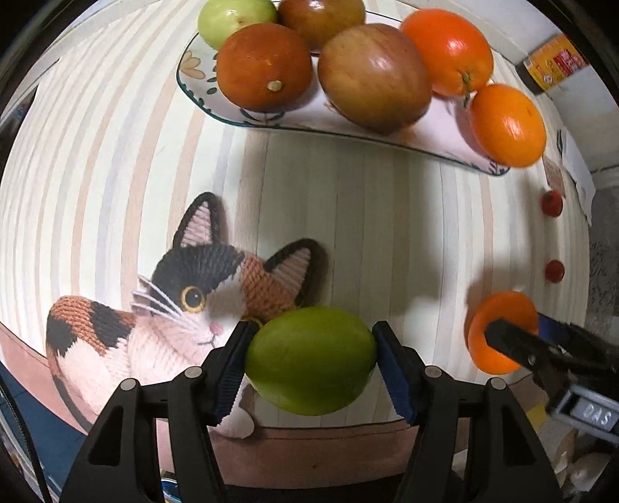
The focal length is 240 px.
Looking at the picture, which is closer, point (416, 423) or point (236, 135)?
point (416, 423)

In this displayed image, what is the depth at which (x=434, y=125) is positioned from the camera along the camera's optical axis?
0.446 feet

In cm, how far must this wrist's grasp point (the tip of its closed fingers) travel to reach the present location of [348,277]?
3.5

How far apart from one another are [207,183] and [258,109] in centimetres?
5.3

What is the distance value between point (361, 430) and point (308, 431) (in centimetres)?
3.8

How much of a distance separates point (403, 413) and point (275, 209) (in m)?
0.12

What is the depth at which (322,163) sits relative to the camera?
13.5cm

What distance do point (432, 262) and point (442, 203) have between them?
43mm

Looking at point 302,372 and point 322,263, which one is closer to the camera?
point 302,372

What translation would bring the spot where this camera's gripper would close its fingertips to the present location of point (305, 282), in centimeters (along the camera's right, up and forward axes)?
(-0.3, 2.4, 0.3)

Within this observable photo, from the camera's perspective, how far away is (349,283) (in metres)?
0.14

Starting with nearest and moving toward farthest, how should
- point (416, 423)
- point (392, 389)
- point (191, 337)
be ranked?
point (416, 423) → point (392, 389) → point (191, 337)

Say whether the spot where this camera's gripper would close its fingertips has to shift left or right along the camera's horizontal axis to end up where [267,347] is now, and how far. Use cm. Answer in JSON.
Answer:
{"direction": "left", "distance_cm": 1.8}

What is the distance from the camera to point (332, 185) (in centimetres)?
13.6

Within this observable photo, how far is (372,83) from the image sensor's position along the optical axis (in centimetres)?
8.5

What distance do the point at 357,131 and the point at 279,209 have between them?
6.3cm

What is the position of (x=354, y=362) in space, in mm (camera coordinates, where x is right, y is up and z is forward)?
(19, -42, 93)

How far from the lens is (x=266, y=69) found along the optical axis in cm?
8.1

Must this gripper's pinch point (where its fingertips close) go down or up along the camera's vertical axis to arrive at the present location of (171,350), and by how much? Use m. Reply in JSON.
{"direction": "down", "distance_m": 0.021}

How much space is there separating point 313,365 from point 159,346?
10.5cm

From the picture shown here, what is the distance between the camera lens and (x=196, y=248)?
12.7 cm

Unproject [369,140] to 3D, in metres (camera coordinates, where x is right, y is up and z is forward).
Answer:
(0.031, 0.065, 0.112)

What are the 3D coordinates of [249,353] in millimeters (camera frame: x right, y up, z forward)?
(-27, -40, 97)

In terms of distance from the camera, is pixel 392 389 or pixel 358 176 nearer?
pixel 392 389

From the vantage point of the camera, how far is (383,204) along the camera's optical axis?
5.48 inches

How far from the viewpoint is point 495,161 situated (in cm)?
11.8

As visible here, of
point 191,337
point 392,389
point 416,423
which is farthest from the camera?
point 191,337
